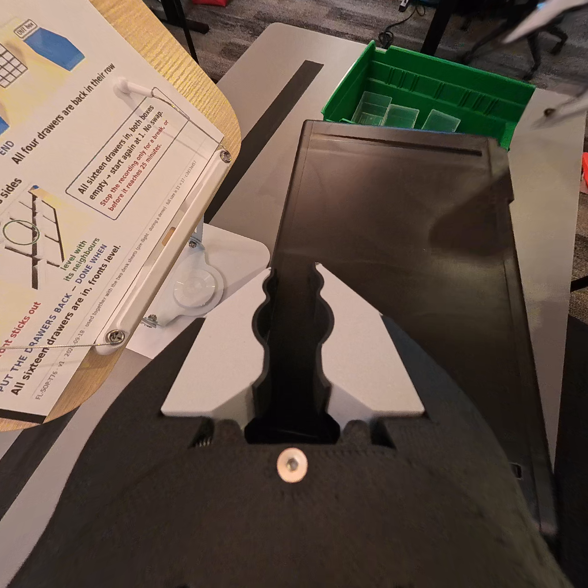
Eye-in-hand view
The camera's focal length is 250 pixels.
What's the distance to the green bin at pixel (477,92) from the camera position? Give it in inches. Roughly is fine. 17
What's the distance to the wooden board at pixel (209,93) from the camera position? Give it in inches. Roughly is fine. 10
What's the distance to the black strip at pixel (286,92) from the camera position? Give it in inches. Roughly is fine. 22
